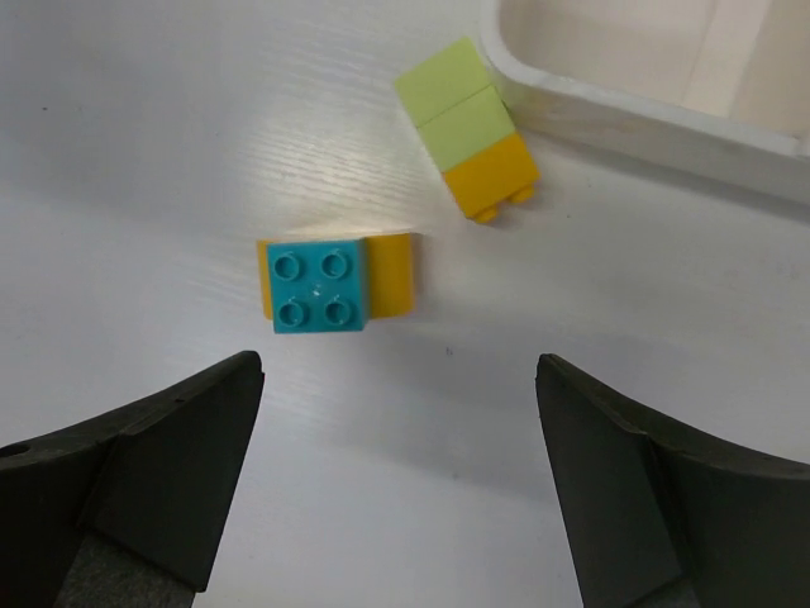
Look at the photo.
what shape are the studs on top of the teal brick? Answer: round
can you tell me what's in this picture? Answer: a gripper's two dark fingers reach over a pale tabletop with some teal, yellow and light green toy bricks and part of a white container.
How far in front of the tool tip does the white tray @ column 608, row 95 sit along the gripper's axis, ignoring sideways offset? Tell me briefly. Answer: It's 3.5 centimeters.
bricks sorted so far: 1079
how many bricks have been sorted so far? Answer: 1079 bricks
For the white tray @ column 608, row 95, what's the left/right correction for the gripper? Tell me briefly. Answer: Something like 5.3 centimeters right.
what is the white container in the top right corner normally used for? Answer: holding or storing small things
